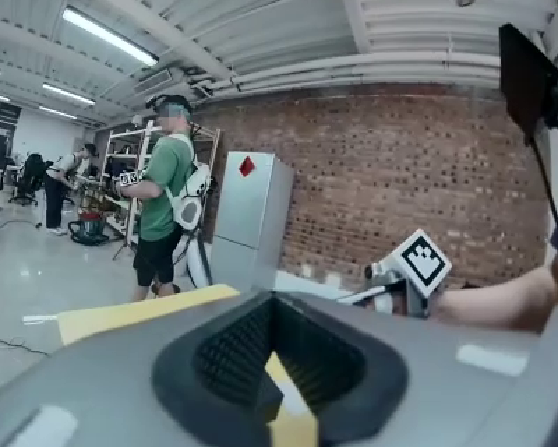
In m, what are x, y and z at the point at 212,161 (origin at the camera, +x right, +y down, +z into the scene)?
(-0.911, -0.840, 2.707)

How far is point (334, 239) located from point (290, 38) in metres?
2.198

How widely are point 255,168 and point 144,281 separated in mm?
1229

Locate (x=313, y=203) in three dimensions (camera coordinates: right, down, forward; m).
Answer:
(0.359, -0.207, 2.185)

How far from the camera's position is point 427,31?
4.070ft

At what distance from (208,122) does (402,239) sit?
3000 mm

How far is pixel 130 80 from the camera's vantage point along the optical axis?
9.134 ft

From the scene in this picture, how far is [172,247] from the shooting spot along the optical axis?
1.186 meters

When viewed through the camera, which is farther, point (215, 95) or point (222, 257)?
point (215, 95)

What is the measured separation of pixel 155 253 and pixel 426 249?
4.103ft

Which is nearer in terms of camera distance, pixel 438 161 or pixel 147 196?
pixel 147 196

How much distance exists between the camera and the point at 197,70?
245.5cm

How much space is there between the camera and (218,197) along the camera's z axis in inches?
107.47

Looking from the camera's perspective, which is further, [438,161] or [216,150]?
[216,150]

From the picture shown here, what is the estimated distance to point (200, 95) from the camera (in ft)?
8.919

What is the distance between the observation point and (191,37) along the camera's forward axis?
1.699m

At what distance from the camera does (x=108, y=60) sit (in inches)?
83.82

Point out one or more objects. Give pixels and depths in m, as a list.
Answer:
- green shirt [165, 200]: 1.065 m
